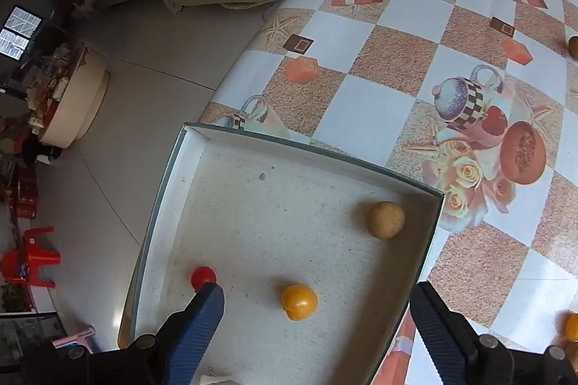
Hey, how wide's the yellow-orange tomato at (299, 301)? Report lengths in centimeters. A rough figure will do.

2 cm

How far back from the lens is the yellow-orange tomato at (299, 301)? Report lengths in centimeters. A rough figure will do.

17 cm

